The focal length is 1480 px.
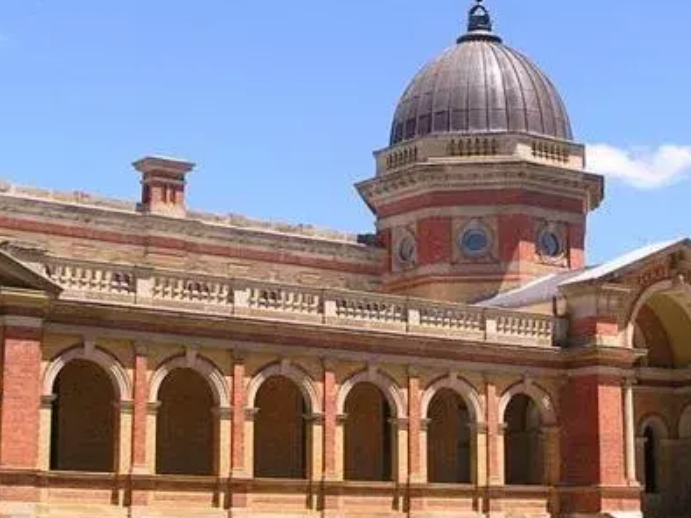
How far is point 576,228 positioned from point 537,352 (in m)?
9.17

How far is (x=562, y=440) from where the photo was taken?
40.0 metres

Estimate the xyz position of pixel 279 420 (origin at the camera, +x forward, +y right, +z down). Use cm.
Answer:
(3870, -170, 418)

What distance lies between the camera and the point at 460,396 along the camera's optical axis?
1534 inches

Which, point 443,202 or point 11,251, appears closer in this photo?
point 11,251

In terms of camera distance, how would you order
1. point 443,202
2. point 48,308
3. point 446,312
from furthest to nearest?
point 443,202, point 446,312, point 48,308

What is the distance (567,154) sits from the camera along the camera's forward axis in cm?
4838

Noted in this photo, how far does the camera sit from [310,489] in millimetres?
35493

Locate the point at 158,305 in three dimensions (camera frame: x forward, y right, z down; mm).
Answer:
(33682, -4184, 1032)

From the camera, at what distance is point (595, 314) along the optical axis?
131 ft

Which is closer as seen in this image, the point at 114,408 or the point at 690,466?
the point at 114,408

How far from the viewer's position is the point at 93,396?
36.1 metres

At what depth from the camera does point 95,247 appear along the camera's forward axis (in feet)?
145

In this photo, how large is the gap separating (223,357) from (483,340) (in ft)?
24.8

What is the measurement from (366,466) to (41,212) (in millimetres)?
12137

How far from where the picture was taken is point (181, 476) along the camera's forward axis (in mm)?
33685

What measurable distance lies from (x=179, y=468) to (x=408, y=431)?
5.77 m

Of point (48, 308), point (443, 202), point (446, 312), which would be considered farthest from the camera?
point (443, 202)

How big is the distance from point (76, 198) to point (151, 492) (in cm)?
1411

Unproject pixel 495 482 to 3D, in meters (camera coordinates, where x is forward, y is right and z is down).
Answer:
(38.48, 3.90, 5.78)

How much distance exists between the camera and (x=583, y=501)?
128 ft

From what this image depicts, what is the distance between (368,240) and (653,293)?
11.8m

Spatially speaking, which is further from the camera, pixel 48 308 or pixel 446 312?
pixel 446 312
